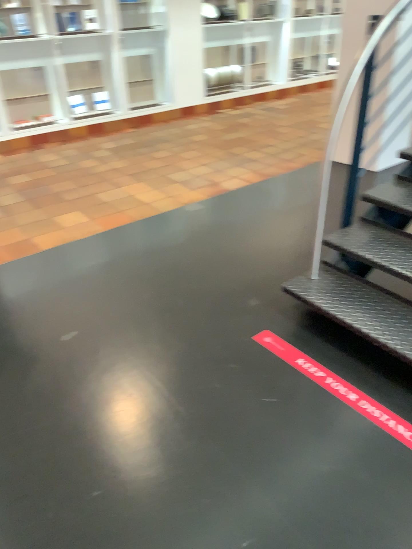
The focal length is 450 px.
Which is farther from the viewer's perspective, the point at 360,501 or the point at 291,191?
the point at 291,191

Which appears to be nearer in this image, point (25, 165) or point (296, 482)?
point (296, 482)

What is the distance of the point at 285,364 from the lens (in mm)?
2090

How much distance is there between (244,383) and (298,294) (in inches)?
22.2

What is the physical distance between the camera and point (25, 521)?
149 centimetres

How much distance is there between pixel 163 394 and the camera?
196 centimetres

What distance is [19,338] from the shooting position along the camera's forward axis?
2307 millimetres

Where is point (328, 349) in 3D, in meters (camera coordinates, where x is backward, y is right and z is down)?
(-2.17, 0.59, 0.39)

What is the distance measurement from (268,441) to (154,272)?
142 cm

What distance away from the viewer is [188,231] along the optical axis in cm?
336

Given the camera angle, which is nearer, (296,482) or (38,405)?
(296,482)

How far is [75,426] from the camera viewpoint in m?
1.81

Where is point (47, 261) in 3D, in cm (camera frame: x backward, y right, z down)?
(-302, -105, -5)

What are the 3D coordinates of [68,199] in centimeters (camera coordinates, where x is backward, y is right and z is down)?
(-398, -119, -61)

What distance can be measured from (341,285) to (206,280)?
0.80m

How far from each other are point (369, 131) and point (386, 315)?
8.77 ft

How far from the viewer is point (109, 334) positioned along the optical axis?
2.33 meters

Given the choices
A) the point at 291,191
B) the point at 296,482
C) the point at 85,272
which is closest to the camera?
the point at 296,482

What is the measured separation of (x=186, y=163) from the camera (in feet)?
15.7

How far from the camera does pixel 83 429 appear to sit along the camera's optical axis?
1.80 meters

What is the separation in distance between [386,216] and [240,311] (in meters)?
0.92

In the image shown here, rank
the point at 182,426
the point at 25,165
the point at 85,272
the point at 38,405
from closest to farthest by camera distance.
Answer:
the point at 182,426
the point at 38,405
the point at 85,272
the point at 25,165

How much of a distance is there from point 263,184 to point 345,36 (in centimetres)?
149
